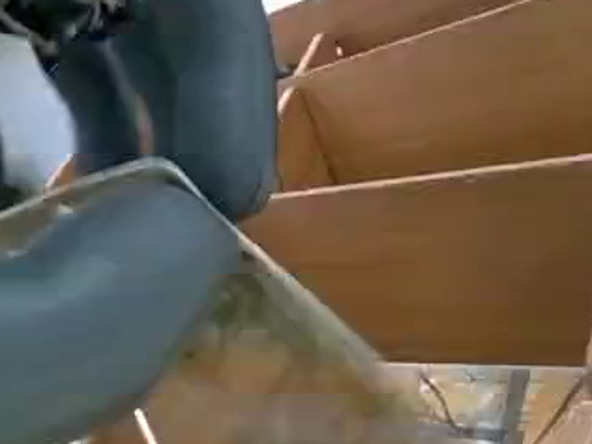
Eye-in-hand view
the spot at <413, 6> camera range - 22.8 centimetres
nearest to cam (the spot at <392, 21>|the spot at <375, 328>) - the spot at <375, 328>
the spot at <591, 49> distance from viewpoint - 19.0 centimetres
